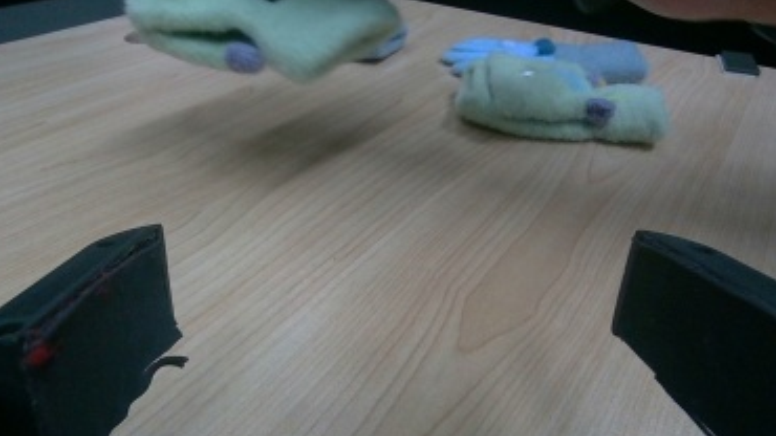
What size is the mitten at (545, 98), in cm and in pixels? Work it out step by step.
True size ≈ 11.1 cm
Edge pixels: (461, 89), (665, 113)
Size in the image = sqrt((665 - 461)^2 + (113 - 89)^2) = 205 px
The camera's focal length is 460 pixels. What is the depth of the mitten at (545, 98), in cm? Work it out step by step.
Depth = focal length * true size / size in the image = 460 * 11.1 / 205 = 24.9 cm
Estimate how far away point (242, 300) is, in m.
0.168
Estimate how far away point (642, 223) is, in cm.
20.1
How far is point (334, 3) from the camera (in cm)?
19.3
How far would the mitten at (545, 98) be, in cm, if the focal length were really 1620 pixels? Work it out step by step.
Depth = focal length * true size / size in the image = 1620 * 11.1 / 205 = 87.7 cm
